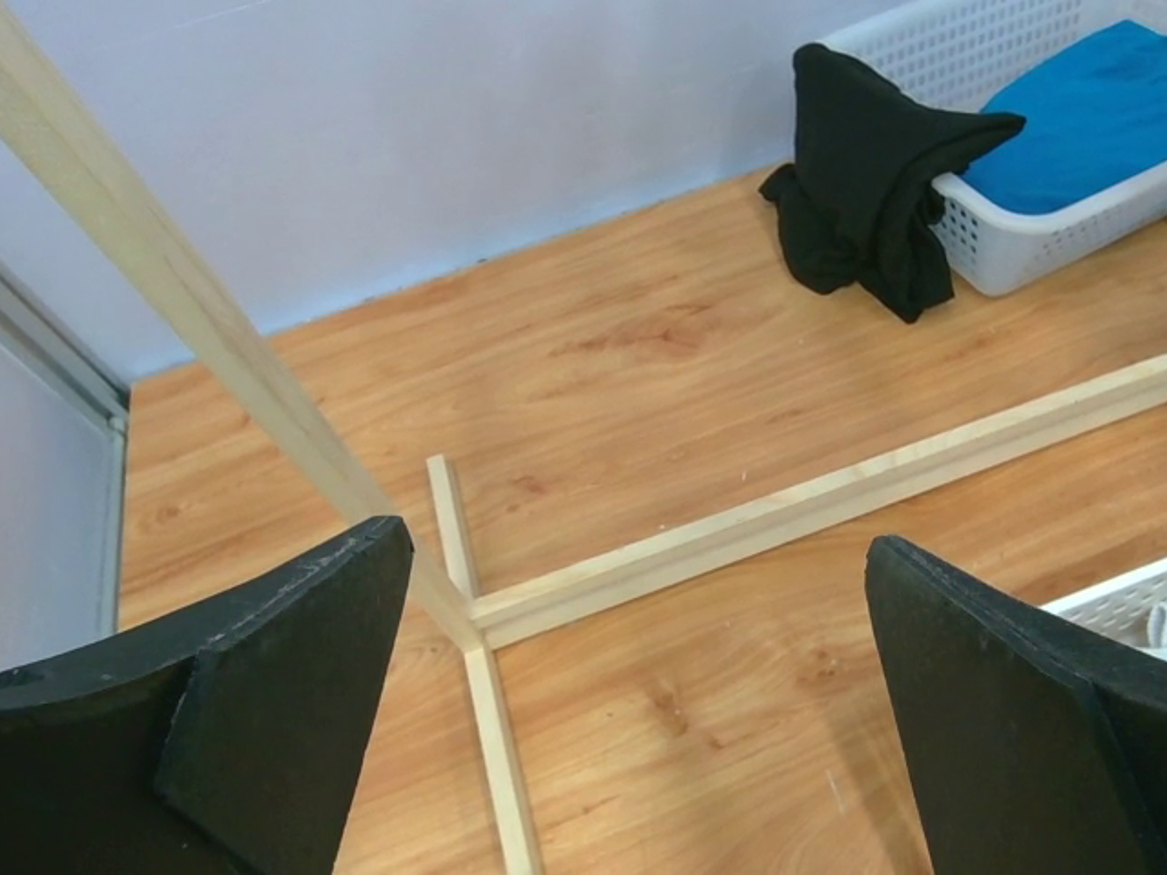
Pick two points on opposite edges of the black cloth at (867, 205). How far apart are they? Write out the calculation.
Actual size ~ 14.1 cm
Edge pixels: (838, 289), (907, 95)
Size in pixels = sqrt((907 - 838)**2 + (289 - 95)**2) = 206 px
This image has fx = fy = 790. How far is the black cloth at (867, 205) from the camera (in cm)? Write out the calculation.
Distance from the camera = focal length * actual size / size in pixels = 790 * 14.1 / 206 = 54.1 cm
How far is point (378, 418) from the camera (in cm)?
59.3
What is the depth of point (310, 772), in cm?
10.8
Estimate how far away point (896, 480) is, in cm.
47.4
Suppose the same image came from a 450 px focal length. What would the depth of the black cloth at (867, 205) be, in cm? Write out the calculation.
Distance from the camera = focal length * actual size / size in pixels = 450 * 14.1 / 206 = 30.8 cm
